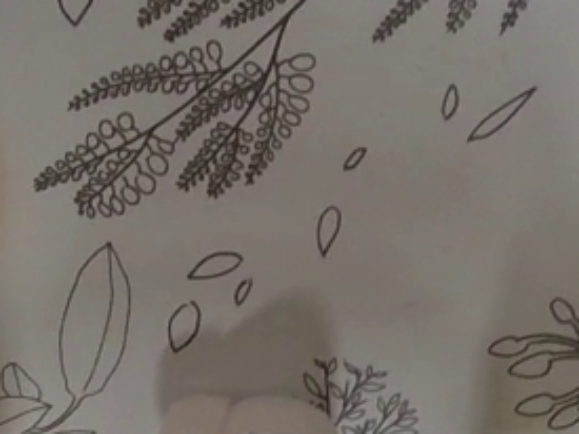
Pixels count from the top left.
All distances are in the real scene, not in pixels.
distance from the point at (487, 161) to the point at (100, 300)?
4.9 centimeters.
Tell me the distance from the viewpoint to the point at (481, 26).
9.5 centimeters.
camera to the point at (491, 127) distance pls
9.8 centimeters.
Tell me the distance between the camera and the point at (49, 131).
9.5 centimeters.
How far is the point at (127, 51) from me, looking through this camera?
9.4 centimeters.
